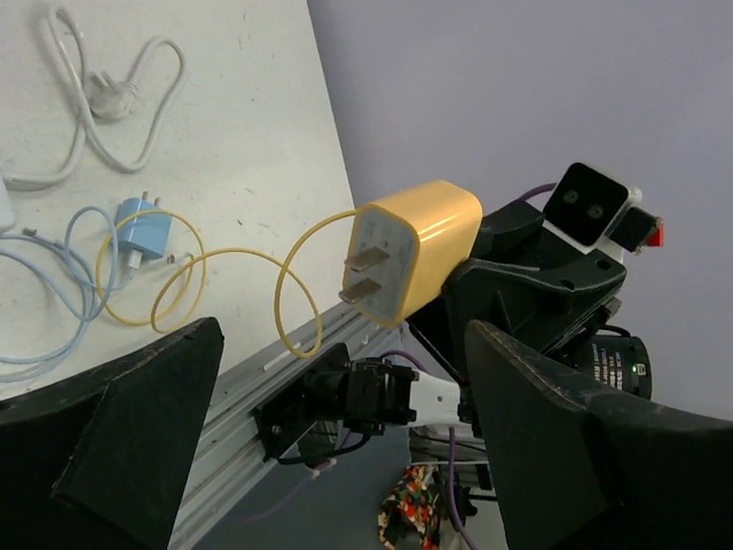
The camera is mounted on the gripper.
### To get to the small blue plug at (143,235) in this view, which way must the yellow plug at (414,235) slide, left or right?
left

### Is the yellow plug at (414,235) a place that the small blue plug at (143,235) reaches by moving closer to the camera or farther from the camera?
closer

